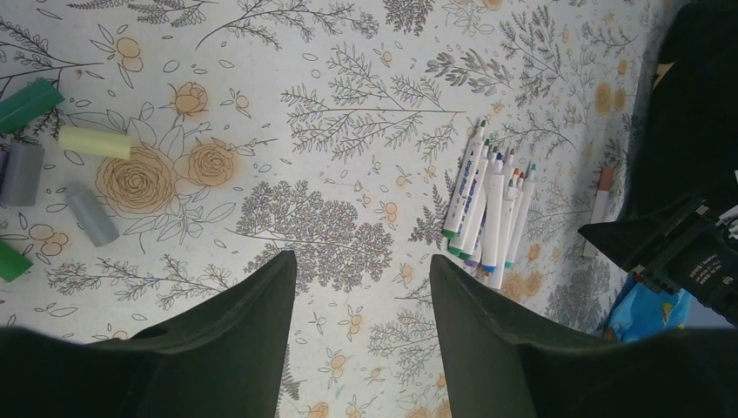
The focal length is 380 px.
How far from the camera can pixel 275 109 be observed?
247mm

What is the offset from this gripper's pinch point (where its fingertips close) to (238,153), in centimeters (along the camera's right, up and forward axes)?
(-8.2, 5.7, 8.9)

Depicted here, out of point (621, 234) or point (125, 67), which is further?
point (621, 234)

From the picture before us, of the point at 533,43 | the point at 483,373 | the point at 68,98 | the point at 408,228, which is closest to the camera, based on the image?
the point at 483,373

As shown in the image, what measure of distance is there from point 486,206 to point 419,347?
147 millimetres

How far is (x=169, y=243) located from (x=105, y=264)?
34mm

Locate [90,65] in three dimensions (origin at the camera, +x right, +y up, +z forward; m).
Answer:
(-0.146, 0.077, 0.192)

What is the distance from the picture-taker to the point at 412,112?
1.003 feet

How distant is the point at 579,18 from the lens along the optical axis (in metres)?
0.404

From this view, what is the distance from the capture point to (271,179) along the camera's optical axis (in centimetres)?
25.2

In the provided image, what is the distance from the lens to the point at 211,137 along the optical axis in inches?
9.00

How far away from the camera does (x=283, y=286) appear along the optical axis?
12.4cm

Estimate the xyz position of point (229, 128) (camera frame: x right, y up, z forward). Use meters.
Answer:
(-0.089, 0.053, 0.233)

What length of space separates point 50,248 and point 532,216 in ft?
1.346

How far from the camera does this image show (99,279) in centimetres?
20.9

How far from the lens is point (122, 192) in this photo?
8.20 inches

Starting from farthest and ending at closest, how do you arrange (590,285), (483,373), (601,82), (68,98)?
(590,285)
(601,82)
(68,98)
(483,373)

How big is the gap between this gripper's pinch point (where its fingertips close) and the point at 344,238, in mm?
141

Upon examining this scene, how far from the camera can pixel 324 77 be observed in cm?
26.1

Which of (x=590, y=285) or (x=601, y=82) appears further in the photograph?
(x=590, y=285)

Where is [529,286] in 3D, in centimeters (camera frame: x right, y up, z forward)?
(18.4, -8.5, 43.2)

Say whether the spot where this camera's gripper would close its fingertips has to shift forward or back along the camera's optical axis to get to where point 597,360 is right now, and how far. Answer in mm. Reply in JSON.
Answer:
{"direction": "back", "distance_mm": 105}

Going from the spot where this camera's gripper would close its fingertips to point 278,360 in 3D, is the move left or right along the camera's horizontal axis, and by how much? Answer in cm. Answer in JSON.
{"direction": "left", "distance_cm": 2.7}

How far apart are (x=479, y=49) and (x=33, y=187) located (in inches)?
13.11

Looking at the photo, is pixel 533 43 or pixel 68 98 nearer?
pixel 68 98

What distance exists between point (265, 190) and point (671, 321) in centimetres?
58.7
